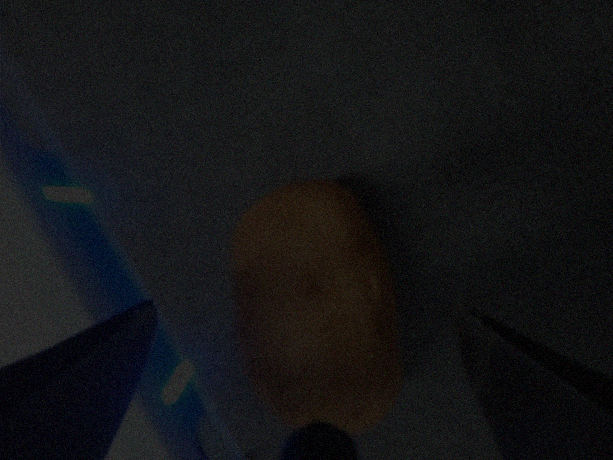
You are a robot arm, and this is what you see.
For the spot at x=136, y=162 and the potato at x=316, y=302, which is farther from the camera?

The spot at x=136, y=162

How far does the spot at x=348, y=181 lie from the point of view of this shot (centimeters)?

Approx. 18.3 centimeters

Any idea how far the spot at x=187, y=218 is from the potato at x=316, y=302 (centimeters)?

Approx. 8.0 centimeters

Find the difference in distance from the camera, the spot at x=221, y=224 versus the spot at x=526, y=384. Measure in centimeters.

Approx. 11.1 centimeters

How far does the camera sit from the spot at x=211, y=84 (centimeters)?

Approx. 18.1 centimeters

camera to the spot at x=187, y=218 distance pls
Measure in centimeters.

Approx. 18.9 centimeters

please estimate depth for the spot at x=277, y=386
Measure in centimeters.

Approx. 14.5 centimeters

